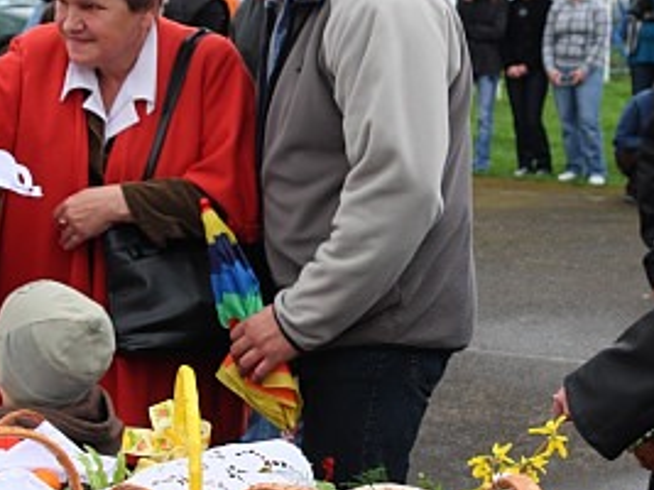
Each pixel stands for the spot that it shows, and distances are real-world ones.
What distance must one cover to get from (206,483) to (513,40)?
1196cm

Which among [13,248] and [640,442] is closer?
[640,442]

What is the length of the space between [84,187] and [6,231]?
0.21 meters

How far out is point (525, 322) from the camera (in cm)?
837

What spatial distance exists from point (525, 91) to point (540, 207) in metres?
2.23

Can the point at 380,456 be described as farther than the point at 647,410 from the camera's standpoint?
Yes

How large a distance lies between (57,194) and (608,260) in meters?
6.52

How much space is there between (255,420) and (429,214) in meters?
1.05

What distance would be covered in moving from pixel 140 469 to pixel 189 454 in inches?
6.7

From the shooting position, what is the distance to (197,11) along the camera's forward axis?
642cm

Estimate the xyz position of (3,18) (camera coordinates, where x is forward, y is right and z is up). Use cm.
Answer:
(1898, -363, 255)

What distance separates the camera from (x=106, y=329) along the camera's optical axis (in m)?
3.12

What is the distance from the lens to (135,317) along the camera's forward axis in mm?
3595

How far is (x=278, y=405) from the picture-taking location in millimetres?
3466

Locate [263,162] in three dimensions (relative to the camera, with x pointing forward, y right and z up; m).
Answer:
(3.60, -0.14, 0.18)

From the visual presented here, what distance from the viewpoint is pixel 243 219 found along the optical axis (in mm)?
3666

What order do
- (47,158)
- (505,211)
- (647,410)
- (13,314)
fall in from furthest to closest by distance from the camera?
1. (505,211)
2. (47,158)
3. (13,314)
4. (647,410)

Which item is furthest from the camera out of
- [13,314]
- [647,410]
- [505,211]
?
[505,211]

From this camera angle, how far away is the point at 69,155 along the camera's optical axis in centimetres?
374

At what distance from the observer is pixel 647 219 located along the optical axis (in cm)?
474

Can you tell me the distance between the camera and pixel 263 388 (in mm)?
3464

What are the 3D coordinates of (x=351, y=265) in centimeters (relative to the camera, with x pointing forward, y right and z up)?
(327, 5, -4)
